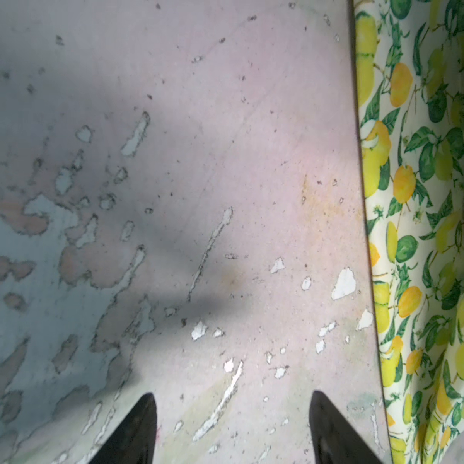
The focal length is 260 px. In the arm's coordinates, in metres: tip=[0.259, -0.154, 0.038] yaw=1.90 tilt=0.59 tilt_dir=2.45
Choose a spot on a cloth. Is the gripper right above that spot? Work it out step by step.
Cloth: at (443, 319)
Where the gripper would land: (206, 353)
Gap right in the picture ≈ 0.197 m
Gap up in the picture ≈ -0.026 m (measured parallel to the ground, though from here the point appears above the landing spot)
Picture right, in the arm's axes = (cos(yaw), sin(yaw)) = (cos(1.90), sin(1.90)) = (-0.323, 0.946)
Picture up, in the arm's axes = (-sin(yaw), cos(yaw)) = (-0.946, -0.323)
Move = gap right × picture right + gap up × picture up = 0.197 × (-0.323, 0.946) + (-0.026) × (-0.946, -0.323) = (-0.039, 0.195) m
Goal = tip + move = (0.259, -0.154) + (-0.039, 0.195) = (0.220, 0.041) m
Length of the move = √((-0.039)² + 0.195²) = 0.199 m
Lined up (within 0.02 m)? 0.199 ≥ 0.02, so no
